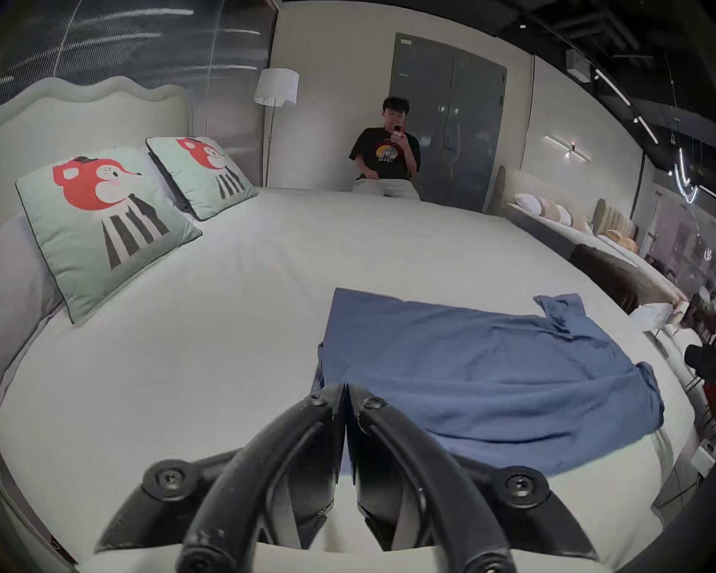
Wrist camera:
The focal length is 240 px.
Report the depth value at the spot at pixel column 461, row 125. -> It's 2280 millimetres away.
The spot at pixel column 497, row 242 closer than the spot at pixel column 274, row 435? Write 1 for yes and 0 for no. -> 0
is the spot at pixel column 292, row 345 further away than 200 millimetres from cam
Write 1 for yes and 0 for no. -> 1
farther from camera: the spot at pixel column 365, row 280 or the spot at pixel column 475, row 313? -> It's the spot at pixel column 365, row 280.
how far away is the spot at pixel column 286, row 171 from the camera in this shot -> Looks like 2474 millimetres.
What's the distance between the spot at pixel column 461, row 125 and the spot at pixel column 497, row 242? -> 2394 millimetres or so.
